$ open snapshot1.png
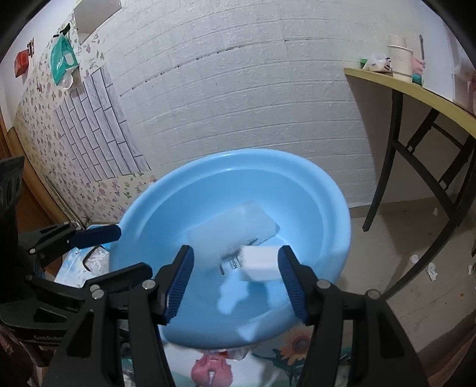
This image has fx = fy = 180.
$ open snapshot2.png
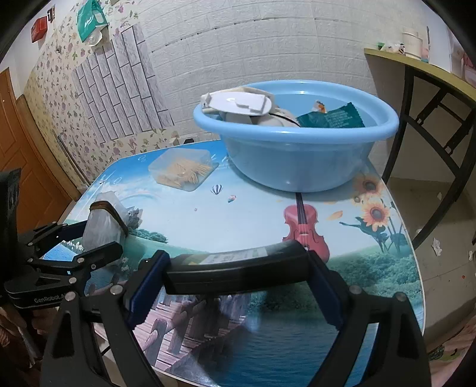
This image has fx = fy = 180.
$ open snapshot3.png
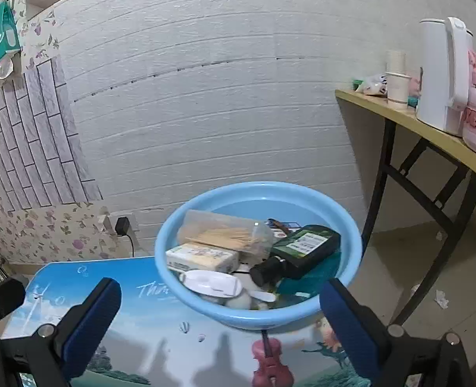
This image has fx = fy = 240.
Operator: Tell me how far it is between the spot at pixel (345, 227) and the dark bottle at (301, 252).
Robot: About 0.079 m
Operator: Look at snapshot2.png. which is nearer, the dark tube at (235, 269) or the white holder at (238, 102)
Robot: The dark tube
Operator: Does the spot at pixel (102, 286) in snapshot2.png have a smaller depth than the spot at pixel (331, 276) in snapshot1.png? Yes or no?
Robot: No
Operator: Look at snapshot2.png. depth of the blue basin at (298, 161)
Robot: About 0.147 m
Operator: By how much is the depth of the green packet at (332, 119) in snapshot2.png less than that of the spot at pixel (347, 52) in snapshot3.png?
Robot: 0.490 m
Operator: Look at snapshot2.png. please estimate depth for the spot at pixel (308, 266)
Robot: About 0.094 m
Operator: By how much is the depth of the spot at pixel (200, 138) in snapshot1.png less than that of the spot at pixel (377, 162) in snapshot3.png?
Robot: 0.156 m
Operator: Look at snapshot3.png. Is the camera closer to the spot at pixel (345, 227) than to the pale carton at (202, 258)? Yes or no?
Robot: No
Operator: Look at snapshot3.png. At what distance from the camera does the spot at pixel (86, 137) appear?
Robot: About 0.706 m
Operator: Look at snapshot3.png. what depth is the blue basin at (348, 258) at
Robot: About 0.239 m
